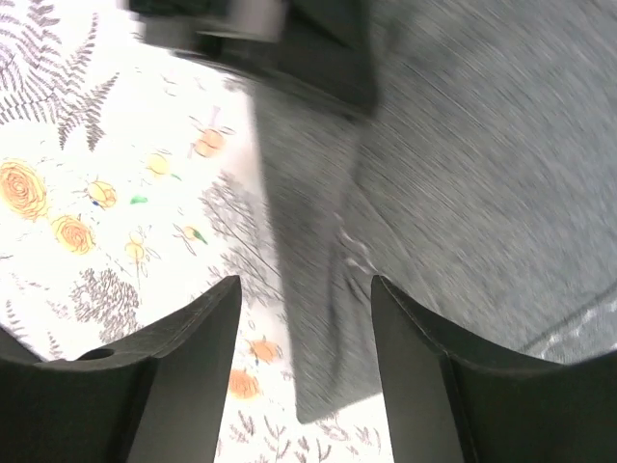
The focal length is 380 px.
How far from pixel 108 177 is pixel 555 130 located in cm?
23.4

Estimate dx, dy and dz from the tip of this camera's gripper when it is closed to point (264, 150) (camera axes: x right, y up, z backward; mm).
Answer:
(-21, 63, -47)

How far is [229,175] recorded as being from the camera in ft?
0.672

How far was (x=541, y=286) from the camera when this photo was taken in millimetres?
198

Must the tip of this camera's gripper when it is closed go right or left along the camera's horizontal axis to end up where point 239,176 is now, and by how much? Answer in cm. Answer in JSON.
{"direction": "left", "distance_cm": 3.6}

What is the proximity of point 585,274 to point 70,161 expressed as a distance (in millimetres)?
289

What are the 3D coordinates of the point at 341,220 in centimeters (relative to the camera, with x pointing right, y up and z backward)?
(1.8, 0.8, -20.4)

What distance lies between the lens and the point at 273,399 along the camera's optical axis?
0.864ft

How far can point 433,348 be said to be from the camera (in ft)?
0.257

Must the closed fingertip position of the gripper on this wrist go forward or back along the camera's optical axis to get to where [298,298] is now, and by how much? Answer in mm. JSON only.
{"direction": "forward", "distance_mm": 78}

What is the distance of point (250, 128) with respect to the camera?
0.634 feet

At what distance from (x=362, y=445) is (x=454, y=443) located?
22.7 cm

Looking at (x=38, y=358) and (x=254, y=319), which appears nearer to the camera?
(x=254, y=319)

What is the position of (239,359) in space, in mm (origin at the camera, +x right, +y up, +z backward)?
(-47, -83, -254)

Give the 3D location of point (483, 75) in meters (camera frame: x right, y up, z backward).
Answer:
(0.077, 0.071, -0.166)

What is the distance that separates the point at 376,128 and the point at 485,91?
0.165 feet

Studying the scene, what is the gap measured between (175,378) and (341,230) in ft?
0.459

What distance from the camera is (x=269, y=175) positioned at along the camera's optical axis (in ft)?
0.659

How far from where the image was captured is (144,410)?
0.204 ft

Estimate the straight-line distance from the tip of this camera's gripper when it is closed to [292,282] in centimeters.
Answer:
7.5

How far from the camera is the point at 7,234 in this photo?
249 mm

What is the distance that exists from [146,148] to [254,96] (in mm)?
69

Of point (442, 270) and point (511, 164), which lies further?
point (442, 270)

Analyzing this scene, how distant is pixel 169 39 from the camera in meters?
0.107

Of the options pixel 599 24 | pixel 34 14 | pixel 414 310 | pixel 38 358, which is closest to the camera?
pixel 414 310

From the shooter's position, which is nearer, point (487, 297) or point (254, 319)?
point (487, 297)

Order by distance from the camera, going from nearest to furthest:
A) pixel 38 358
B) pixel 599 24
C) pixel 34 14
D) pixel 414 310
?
pixel 414 310 < pixel 599 24 < pixel 34 14 < pixel 38 358
